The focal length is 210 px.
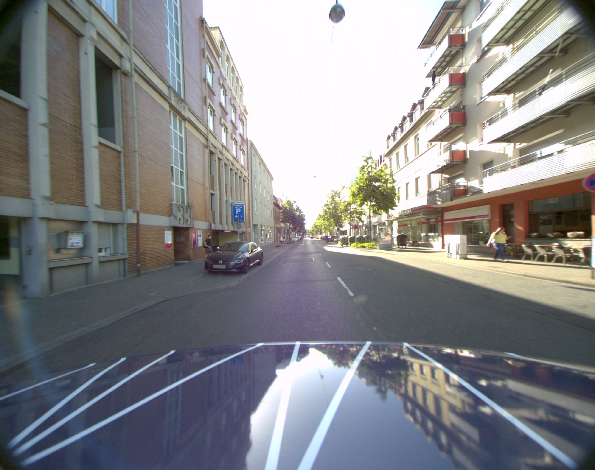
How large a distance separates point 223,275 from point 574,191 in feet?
53.5

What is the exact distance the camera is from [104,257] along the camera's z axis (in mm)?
7560

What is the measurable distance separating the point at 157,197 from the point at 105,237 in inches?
113

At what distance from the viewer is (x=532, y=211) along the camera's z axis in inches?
457

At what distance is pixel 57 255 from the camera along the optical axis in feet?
19.6

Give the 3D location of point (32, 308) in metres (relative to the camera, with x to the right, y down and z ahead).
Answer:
(-6.46, 1.72, 5.06)

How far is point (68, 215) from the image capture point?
610 cm

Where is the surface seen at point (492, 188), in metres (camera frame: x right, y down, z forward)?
(11.02, -2.78, 11.84)

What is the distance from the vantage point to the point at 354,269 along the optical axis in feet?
34.5

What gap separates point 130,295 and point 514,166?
1925 cm

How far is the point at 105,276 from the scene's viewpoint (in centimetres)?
728

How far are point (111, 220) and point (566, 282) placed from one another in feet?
51.6

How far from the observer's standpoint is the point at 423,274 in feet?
30.2

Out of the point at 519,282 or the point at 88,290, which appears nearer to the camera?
the point at 88,290

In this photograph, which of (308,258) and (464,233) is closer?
(308,258)

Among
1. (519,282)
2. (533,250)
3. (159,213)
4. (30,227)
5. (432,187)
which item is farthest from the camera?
(432,187)

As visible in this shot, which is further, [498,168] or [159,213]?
[498,168]

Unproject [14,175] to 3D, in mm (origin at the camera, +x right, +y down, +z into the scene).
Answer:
(-6883, -1485, 5064)

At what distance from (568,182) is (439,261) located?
6.23 meters

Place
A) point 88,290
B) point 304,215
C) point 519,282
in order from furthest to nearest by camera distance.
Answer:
point 304,215, point 519,282, point 88,290

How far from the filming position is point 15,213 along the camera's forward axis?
16.4ft

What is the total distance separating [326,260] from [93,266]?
11632 millimetres

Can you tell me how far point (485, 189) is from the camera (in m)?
12.3
